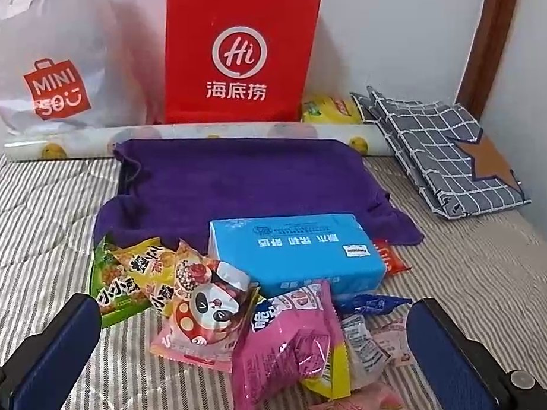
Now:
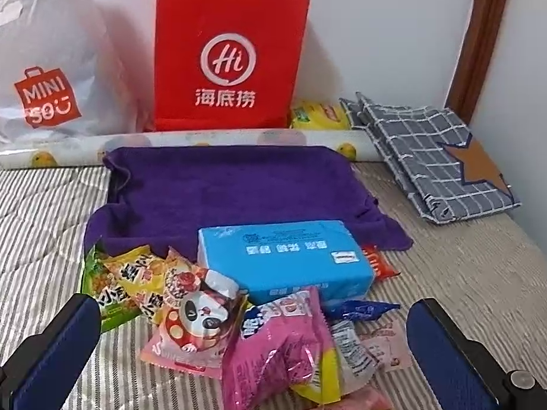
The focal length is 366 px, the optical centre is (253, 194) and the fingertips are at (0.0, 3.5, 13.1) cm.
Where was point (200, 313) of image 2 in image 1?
[211, 305]
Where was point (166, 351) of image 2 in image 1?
[175, 343]
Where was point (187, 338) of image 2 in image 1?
[198, 330]
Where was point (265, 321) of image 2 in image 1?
[276, 314]
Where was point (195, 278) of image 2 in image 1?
[206, 270]
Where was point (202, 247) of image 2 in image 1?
[213, 239]
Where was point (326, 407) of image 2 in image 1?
[336, 402]
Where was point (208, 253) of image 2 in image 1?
[219, 245]
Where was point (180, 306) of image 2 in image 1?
[191, 298]
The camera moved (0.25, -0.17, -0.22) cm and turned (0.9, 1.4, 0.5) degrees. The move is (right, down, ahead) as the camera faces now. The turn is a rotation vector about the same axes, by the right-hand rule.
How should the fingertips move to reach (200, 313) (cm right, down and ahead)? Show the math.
In image 1: (211, 305)
Lens distortion: small
With the camera's turn undone = (211, 305) rotated by (-0.9, -1.4, -0.5) degrees = (203, 312)
Shift in x = 203 - 200 = 3 px, too small to triangulate
Depth by eye: about 25.8 cm
Right of the camera: about -3.9 cm
Down from the camera: about 8.8 cm
From the fingertips = (right, down, depth) - fingertips = (-3.9, 8.8, 25.8) - (0.0, 3.5, 13.1) = (-3.9, 5.3, 12.7) cm
Would closing now pinch that exact spot? no
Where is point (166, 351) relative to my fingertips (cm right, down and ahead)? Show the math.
In image 1: (175, 343)
Lens distortion: too large to triangulate
Depth by eye: about 26.1 cm
Right of the camera: about -6.8 cm
Down from the camera: about 12.2 cm
From the fingertips = (right, down, depth) - fingertips = (-6.8, 12.2, 26.1) - (0.0, 3.5, 13.1) = (-6.8, 8.7, 13.0) cm
Would closing now pinch that exact spot? no
